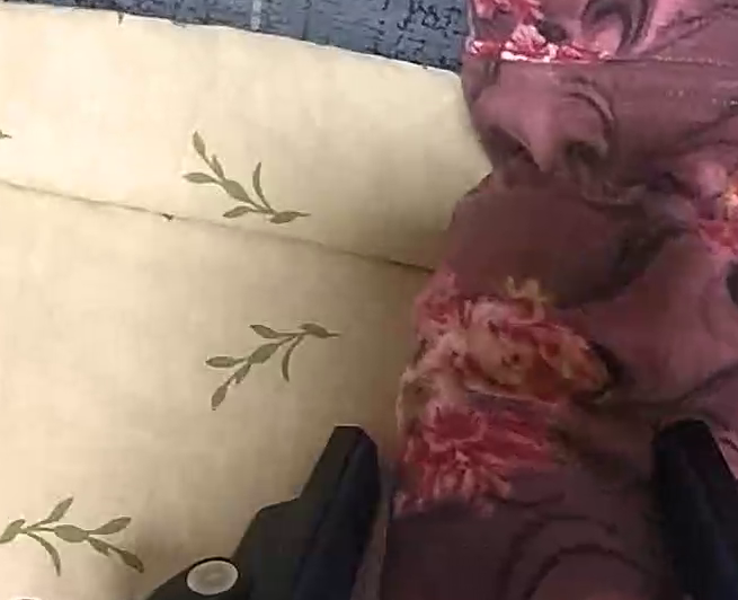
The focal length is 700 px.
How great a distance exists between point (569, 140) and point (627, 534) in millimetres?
69

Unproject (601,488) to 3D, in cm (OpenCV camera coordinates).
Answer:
(3.5, 3.0, 10.2)

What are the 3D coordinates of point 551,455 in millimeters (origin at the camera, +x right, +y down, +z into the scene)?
(28, 25, 105)

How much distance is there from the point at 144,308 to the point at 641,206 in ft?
0.302

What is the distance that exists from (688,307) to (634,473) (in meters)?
0.029

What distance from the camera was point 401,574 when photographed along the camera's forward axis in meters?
0.103

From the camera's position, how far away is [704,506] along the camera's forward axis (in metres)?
0.085

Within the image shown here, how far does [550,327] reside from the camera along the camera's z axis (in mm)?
111

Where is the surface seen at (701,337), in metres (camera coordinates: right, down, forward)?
(0.053, 0.006, 0.103)

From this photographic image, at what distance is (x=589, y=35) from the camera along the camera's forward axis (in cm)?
11.9

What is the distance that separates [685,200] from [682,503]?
5.3 centimetres

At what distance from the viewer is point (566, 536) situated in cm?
9.8

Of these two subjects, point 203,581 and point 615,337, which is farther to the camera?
point 615,337

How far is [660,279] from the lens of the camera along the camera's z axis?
0.108 metres

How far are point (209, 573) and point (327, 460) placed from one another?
3.0cm

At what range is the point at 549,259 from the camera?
115mm

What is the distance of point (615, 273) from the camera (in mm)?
111

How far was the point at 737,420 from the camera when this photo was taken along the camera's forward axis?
103 mm
